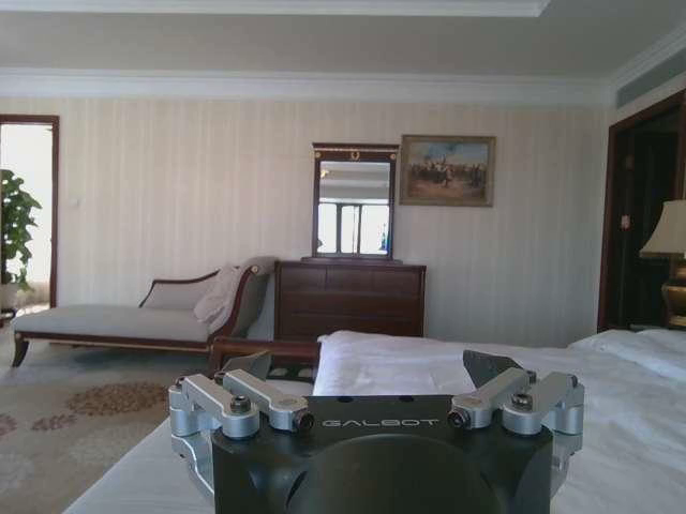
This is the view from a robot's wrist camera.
nearer to lens (point (50, 419) / point (372, 97)): Point (50, 419).
point (658, 210) z-depth: 3.3 metres.
depth at point (430, 212): 3.7 metres.
